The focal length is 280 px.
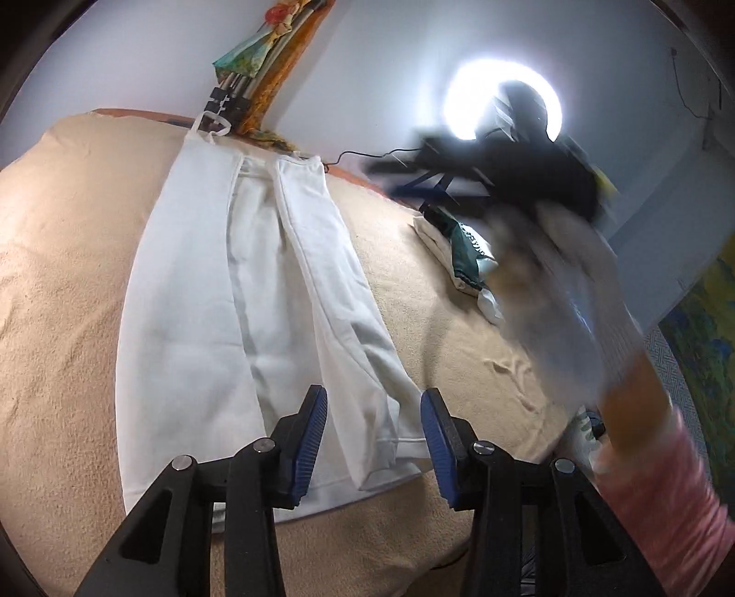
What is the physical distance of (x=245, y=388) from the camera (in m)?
0.162

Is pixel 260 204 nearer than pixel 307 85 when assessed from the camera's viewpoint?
Yes

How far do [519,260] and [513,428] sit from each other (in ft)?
0.840

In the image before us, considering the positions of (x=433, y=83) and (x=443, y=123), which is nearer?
(x=433, y=83)

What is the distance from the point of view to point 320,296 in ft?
0.761

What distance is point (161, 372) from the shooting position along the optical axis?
0.133m

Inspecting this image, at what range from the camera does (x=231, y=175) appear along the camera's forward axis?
296 millimetres

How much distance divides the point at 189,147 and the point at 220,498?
1.340ft

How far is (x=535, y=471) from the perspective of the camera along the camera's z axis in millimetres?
64

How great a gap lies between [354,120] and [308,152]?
0.124 metres

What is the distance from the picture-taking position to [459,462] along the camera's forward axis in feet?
0.232

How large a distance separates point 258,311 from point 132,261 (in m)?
0.114

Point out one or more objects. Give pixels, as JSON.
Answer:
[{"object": "beige blanket", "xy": [69, 257]}]

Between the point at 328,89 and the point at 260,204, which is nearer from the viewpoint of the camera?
the point at 260,204

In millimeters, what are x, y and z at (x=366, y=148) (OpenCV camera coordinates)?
(-5, -388, 566)

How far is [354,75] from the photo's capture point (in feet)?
1.348

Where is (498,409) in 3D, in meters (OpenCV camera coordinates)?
(0.170, 0.121, 0.329)

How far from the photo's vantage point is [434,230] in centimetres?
52.0
